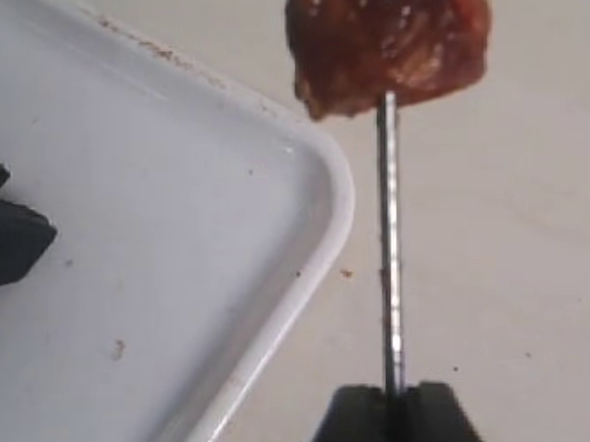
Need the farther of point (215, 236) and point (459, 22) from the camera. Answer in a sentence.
Point (215, 236) lies farther out.
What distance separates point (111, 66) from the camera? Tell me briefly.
Roughly 0.304 meters from the viewpoint.
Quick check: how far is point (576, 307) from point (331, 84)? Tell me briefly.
Looks like 0.163 meters.
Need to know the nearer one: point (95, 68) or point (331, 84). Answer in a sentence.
It looks like point (331, 84) is nearer.
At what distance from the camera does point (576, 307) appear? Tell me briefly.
Approximately 0.244 meters.
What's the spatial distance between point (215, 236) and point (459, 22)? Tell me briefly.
Roughly 0.177 meters in a straight line.
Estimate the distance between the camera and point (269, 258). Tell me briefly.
Roughly 0.266 meters.
